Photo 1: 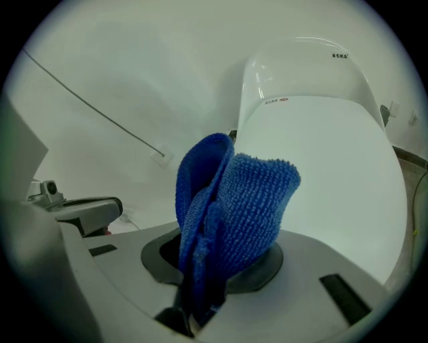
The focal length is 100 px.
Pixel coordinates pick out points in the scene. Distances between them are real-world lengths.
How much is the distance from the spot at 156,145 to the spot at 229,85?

23.3 inches

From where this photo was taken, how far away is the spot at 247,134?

8.8 inches

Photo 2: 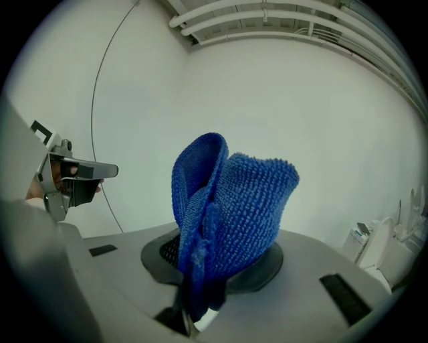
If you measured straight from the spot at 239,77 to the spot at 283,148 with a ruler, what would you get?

29.0 inches

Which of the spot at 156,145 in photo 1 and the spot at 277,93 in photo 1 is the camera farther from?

The spot at 156,145 in photo 1

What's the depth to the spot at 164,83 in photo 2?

28.5 inches

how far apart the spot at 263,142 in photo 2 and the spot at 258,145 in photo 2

1.7 inches

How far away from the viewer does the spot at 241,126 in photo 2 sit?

29.9 inches

